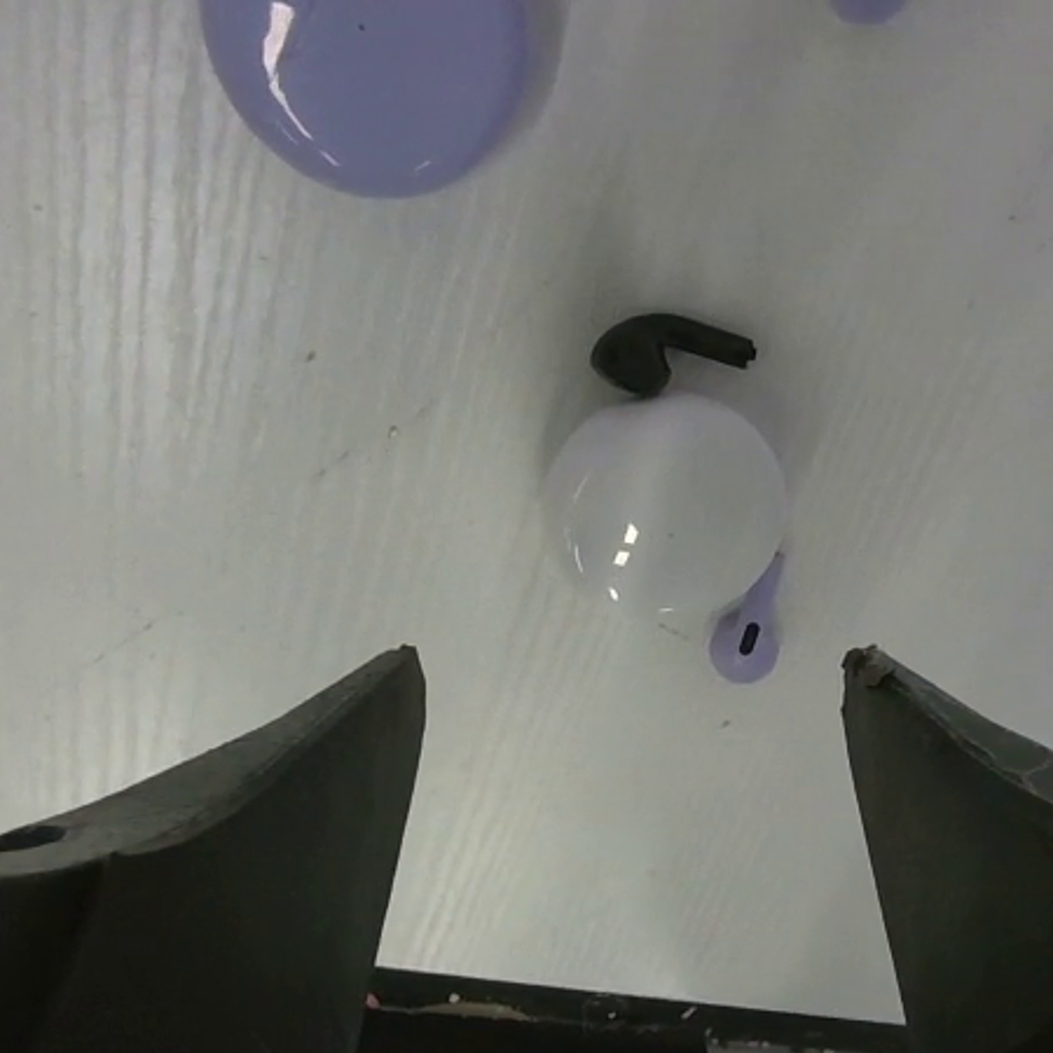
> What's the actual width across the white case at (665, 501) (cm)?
I'd put it at 5.0 cm.
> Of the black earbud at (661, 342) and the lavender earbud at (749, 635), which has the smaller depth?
The black earbud is nearer the lens.
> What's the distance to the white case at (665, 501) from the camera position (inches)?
The camera is 7.2 in from the white case at (665, 501).
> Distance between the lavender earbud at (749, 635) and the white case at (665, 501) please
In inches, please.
Close to 1.5 in.
